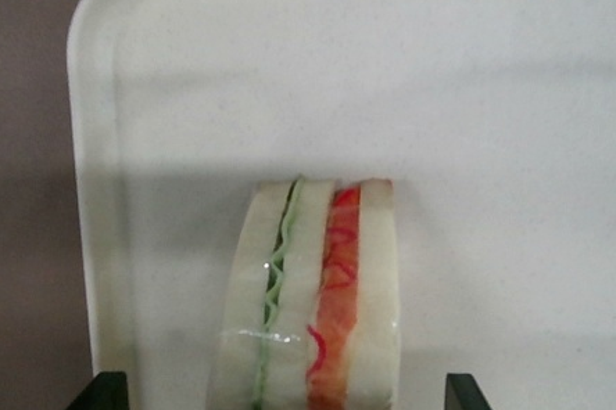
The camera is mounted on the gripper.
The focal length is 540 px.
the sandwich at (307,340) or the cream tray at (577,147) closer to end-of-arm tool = sandwich
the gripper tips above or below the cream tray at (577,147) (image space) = below
